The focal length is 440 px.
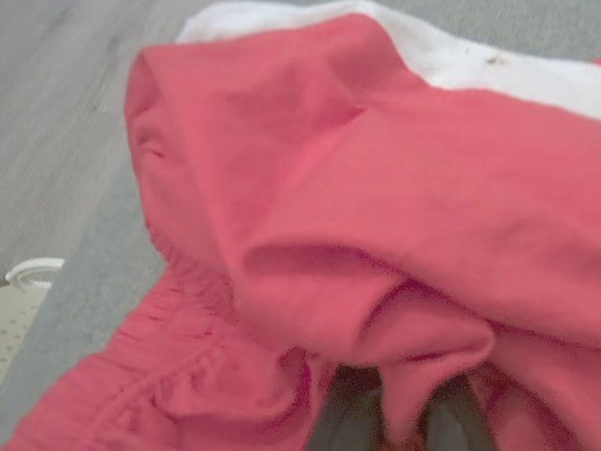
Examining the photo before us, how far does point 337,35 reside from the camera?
0.407 feet

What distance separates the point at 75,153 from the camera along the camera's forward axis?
30.13 inches

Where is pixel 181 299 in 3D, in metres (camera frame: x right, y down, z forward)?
(-0.034, 0.022, 0.138)

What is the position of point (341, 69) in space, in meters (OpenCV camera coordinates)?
(0.011, -0.041, 0.120)

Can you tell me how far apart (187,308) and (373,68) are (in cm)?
8.6

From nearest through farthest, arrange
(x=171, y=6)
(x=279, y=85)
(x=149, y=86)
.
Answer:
(x=279, y=85) < (x=149, y=86) < (x=171, y=6)

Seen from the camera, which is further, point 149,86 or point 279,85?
point 149,86

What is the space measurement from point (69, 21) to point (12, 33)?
0.390 feet

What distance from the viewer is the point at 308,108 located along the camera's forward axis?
0.379ft

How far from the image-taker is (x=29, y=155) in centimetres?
79.0

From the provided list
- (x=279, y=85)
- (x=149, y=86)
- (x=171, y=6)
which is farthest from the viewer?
(x=171, y=6)

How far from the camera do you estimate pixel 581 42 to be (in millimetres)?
136

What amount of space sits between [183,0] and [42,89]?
11.19 inches

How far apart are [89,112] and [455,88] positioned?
787mm

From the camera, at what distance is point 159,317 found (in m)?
0.136

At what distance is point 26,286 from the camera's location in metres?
0.484

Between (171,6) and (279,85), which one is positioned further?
(171,6)

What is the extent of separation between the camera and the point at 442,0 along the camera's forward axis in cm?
16.4

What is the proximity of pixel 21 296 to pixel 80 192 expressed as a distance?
259mm

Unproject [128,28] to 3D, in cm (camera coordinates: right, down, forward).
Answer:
(-29.4, -34.3, 88.0)

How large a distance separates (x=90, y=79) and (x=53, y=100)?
0.070 metres

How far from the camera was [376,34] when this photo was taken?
0.410ft
